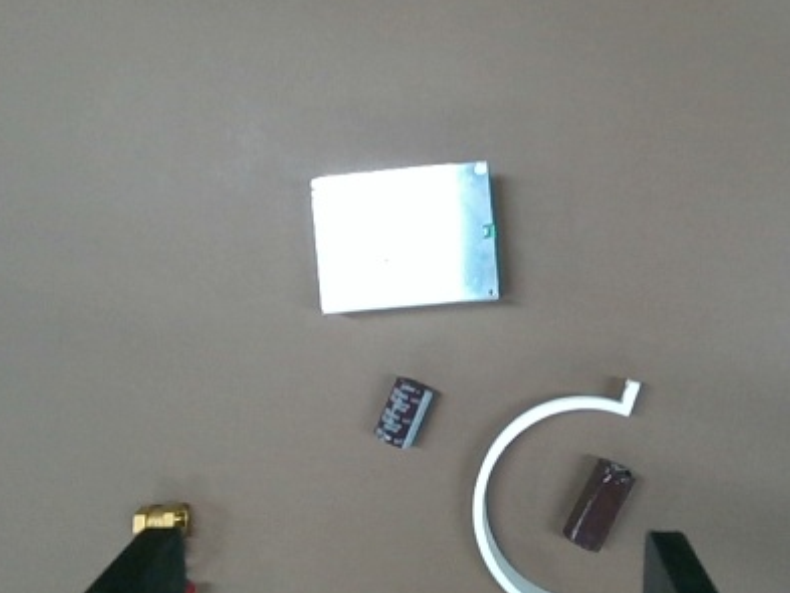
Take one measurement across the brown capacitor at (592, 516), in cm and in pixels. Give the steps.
True size ≈ 6.3 cm
Opposite edges: (579, 545), (618, 466)
Apparent size = √((618 - 579)² + (545 - 466)²) = 88 px
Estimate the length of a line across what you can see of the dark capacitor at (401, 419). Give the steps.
True size ≈ 5.0 cm
Opposite edges: (390, 445), (418, 383)
Apparent size = √((418 - 390)² + (445 - 383)²) = 68 px
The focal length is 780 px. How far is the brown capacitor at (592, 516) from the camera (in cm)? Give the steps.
Distance from the camera = focal length × true size / apparent size = 780 × 6.3 / 88 = 55.8 cm
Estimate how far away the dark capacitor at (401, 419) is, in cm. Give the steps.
Distance from the camera = focal length × true size / apparent size = 780 × 5.0 / 68 = 57.4 cm
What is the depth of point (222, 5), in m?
0.617
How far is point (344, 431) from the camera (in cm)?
60.3
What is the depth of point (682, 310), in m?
0.576
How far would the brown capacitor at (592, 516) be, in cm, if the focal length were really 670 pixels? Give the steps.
Distance from the camera = focal length × true size / apparent size = 670 × 6.3 / 88 = 48.0 cm
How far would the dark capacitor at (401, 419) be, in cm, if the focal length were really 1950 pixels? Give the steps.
Distance from the camera = focal length × true size / apparent size = 1950 × 5.0 / 68 = 143.4 cm
